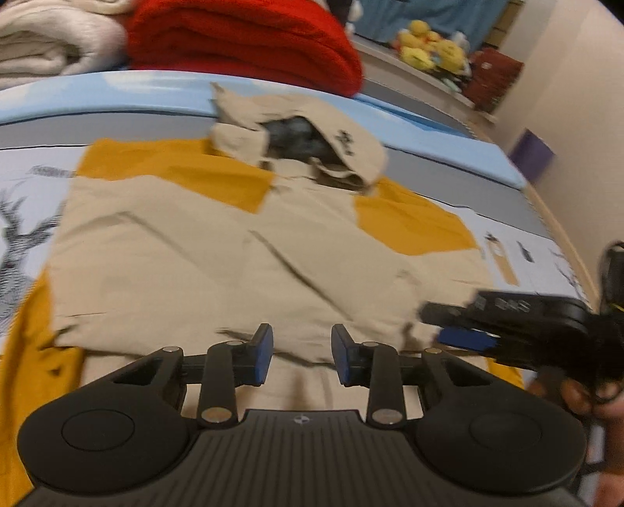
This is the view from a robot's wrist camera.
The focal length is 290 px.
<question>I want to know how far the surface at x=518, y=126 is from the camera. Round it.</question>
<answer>About 107 cm.</answer>
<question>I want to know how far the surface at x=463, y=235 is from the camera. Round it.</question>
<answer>About 45 cm.</answer>
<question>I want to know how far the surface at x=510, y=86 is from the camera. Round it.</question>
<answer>About 99 cm.</answer>
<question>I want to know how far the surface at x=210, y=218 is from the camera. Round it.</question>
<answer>About 28 cm.</answer>
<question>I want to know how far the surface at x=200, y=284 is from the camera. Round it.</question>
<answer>About 25 cm.</answer>
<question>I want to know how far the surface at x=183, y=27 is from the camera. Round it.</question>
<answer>About 42 cm.</answer>
